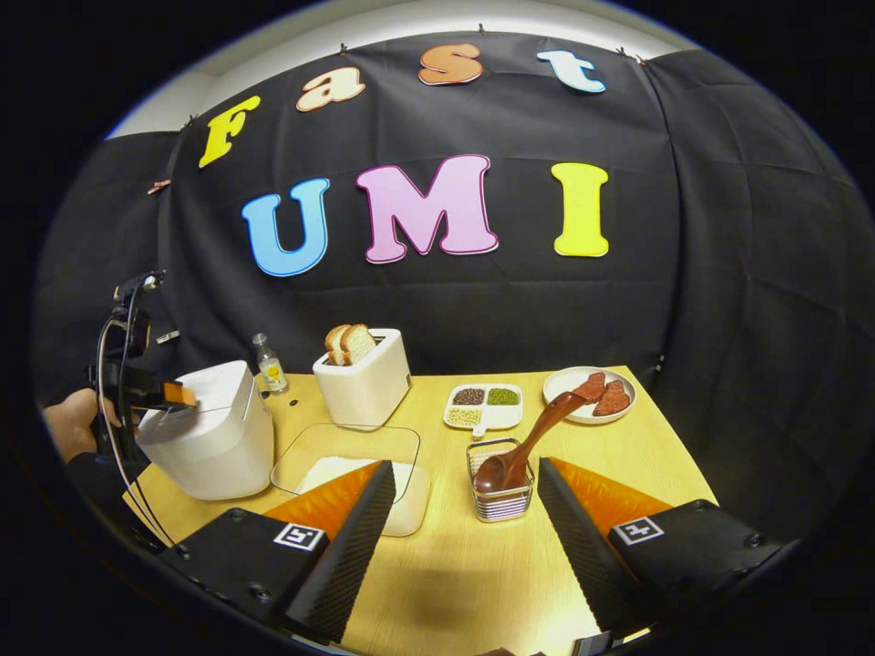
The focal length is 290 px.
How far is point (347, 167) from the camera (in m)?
0.619
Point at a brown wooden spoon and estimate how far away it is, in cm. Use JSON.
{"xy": [499, 475], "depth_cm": 31.6}
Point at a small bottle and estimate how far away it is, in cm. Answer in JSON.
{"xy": [264, 356], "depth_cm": 64.9}
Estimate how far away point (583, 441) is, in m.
0.451
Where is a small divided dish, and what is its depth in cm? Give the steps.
Pixel: (471, 413)
Endpoints: (444, 411), (522, 411)
Apparent span = 522 - 444 = 78 px
Physical span: about 15.8 cm
Depth = focal length * physical span / apparent span = 290 * 15.8 / 78 = 58.7 cm
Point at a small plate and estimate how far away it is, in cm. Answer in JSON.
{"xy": [564, 379], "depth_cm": 64.2}
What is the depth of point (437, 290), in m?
0.763
